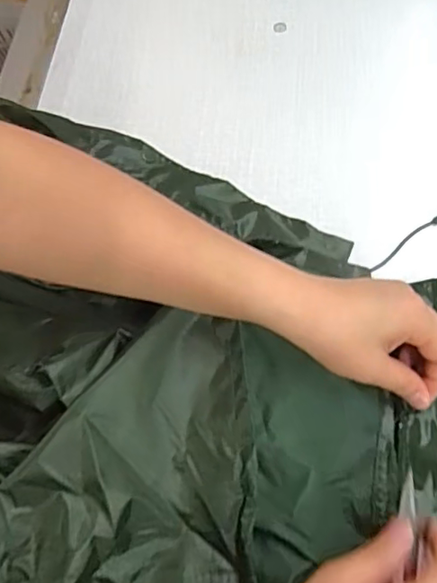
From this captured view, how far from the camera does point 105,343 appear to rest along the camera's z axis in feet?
1.298

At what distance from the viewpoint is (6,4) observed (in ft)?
3.663

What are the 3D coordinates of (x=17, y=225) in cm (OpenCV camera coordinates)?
(-10.7, -3.7, 30.6)

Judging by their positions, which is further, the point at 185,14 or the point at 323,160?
the point at 185,14

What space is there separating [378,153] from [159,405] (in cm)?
28.8

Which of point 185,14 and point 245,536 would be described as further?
point 185,14

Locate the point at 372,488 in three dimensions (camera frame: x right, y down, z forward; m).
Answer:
(0.103, 0.127, 0.382)

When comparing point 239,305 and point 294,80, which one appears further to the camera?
point 294,80

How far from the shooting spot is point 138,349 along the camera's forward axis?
0.396 m

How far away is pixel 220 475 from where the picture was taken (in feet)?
1.298

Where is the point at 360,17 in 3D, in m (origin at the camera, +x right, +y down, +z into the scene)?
(0.147, -0.286, 0.525)

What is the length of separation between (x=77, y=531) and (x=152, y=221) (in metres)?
0.201

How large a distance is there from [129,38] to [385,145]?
0.298m

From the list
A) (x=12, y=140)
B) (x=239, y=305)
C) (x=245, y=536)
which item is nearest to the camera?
(x=12, y=140)

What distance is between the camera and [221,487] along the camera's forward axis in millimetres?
395

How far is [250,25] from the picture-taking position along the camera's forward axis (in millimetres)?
547

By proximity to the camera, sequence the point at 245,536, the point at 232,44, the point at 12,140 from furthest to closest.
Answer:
the point at 232,44 → the point at 245,536 → the point at 12,140

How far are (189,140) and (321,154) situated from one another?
0.128 m

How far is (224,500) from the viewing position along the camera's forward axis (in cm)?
39.5

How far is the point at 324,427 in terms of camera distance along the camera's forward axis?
1.283ft

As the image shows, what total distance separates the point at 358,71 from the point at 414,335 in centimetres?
29.7

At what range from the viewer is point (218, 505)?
0.396 m

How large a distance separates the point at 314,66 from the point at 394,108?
0.094m
